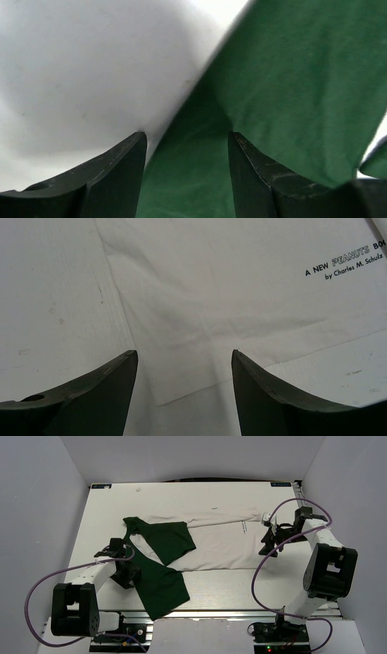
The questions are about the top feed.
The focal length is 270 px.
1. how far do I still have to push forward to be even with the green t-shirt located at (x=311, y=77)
about 17 millimeters
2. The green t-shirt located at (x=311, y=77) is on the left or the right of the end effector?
right
